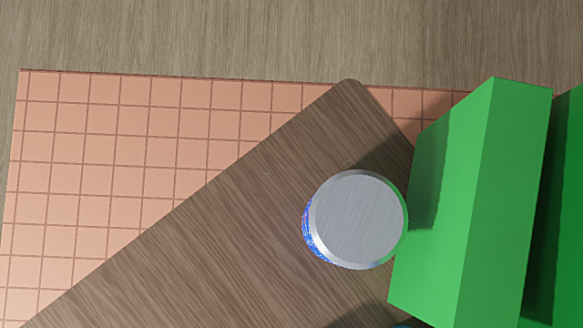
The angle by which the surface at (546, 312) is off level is 90 degrees.
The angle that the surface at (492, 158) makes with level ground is 0 degrees.
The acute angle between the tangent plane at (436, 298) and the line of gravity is 0 degrees.
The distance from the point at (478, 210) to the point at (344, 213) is 3.6 inches.
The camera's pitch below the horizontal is 82 degrees.
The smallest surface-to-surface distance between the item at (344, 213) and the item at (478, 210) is 0.7 inches.
